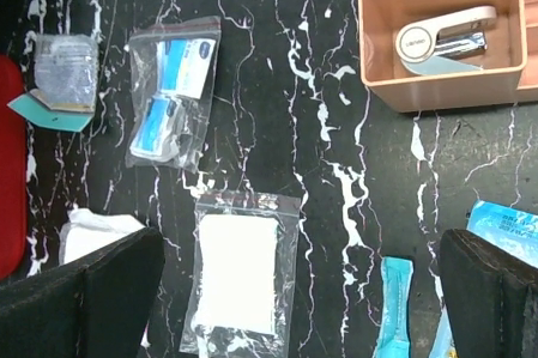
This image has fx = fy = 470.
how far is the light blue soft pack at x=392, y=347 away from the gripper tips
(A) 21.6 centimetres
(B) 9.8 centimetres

A

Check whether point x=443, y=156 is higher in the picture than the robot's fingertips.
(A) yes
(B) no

A

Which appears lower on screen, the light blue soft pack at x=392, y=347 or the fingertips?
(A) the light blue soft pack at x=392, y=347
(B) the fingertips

A

